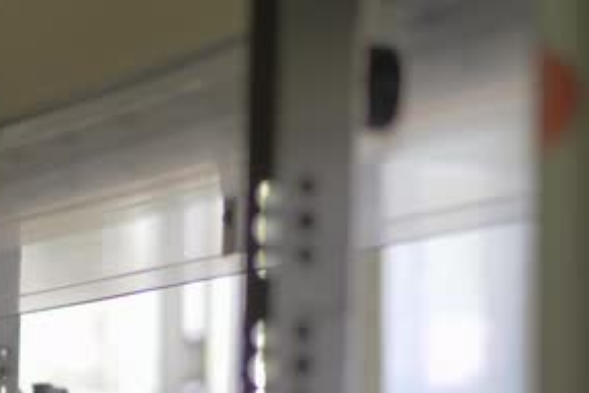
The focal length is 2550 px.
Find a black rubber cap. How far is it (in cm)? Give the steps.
Location: (383, 86)
Edge pixels: (381, 127), (385, 48)
Size in pixels = sqrt((385 - 381)^2 + (127 - 48)^2) = 79 px
True size: about 4.0 cm
Depth = focal length * true size / size in pixels = 2550 * 4.0 / 79 = 129.1 cm
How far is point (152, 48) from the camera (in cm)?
145.6
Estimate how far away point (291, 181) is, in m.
1.245
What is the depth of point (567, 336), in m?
1.128
